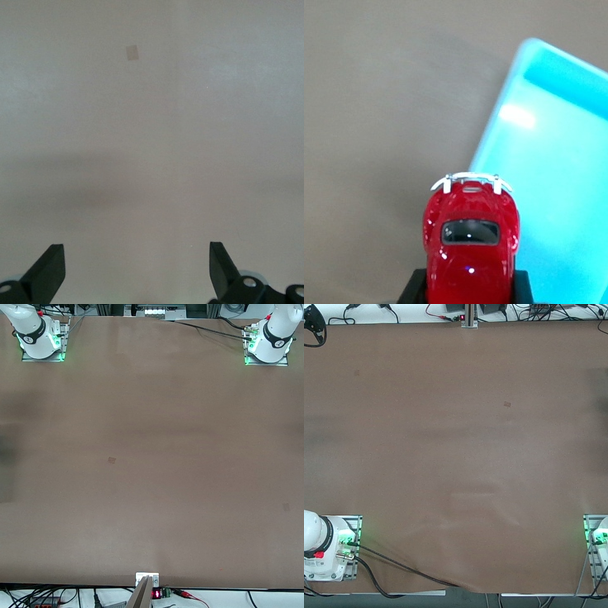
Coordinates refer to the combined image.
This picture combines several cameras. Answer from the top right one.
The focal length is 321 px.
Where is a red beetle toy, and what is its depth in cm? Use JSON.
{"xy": [471, 279], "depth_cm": 12.5}
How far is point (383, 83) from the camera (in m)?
0.37
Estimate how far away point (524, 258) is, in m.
0.41
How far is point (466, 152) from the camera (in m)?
0.39
